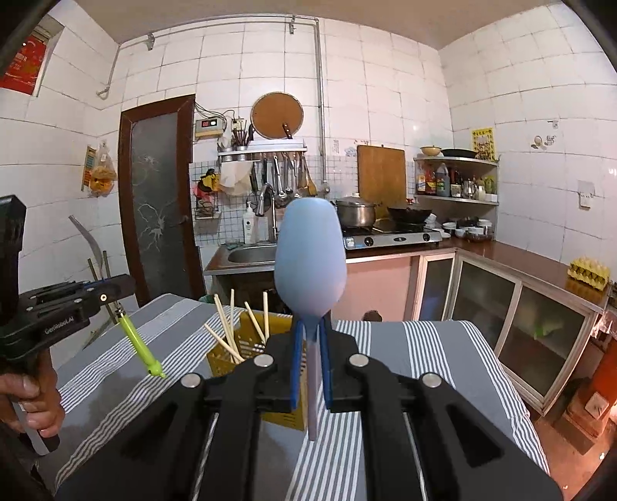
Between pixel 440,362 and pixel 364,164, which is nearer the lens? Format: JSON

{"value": "pixel 440,362"}

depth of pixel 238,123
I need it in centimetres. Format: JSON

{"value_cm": 138}

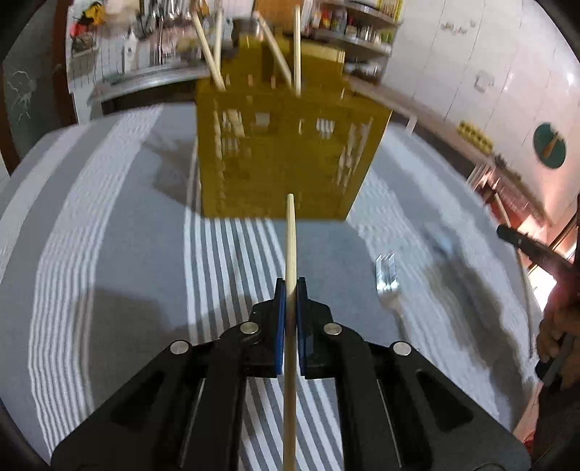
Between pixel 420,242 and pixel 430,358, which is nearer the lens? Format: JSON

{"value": "pixel 430,358"}

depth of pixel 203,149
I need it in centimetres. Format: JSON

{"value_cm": 15}

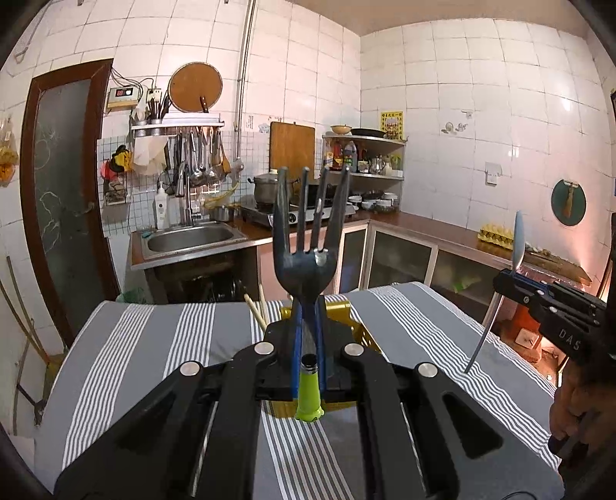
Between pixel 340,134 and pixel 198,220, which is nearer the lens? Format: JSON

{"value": "pixel 198,220"}

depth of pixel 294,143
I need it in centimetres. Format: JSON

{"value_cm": 174}

